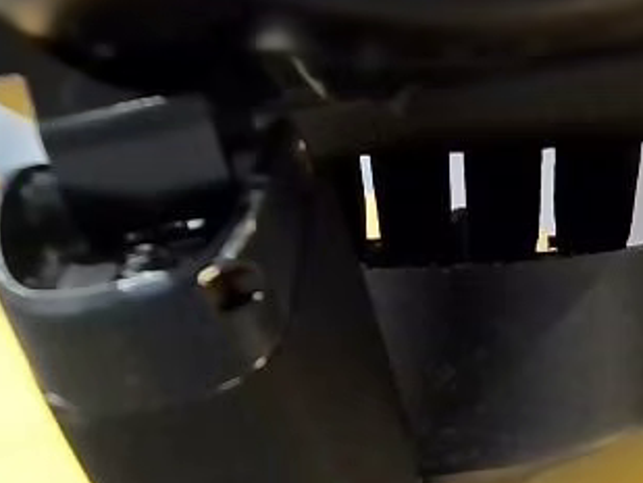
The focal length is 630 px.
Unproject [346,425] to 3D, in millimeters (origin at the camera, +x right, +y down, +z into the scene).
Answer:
(2, 18, 61)

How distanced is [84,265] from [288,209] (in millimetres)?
18

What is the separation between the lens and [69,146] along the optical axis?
6.2cm

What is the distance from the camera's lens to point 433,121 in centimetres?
6.7

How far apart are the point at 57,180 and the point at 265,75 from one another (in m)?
0.021

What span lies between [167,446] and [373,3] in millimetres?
42

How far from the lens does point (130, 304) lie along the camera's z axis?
5.5 centimetres

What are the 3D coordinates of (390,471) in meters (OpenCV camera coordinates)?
(0.007, 0.025, 0.065)

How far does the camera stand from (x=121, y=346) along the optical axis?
0.056 metres

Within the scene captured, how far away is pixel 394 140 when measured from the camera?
0.240ft

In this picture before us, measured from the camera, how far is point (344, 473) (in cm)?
6.1

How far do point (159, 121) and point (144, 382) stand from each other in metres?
0.022

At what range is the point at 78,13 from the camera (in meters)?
0.060

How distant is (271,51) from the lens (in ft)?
0.193

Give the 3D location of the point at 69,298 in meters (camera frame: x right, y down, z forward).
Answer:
(-0.020, 0.005, 0.056)

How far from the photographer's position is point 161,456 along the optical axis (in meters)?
0.058
